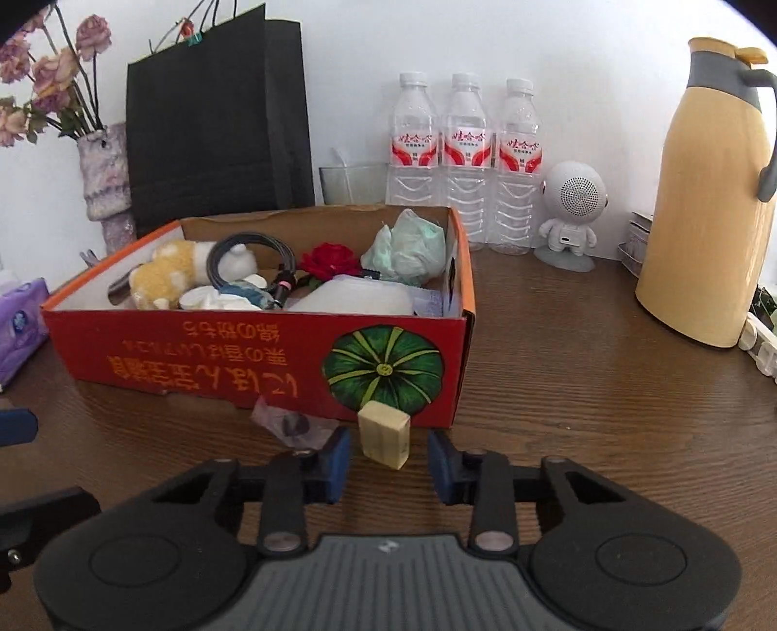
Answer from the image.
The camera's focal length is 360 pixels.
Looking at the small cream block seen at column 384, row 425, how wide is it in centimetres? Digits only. 2.5
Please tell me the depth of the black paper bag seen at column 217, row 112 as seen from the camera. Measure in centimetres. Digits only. 31.8
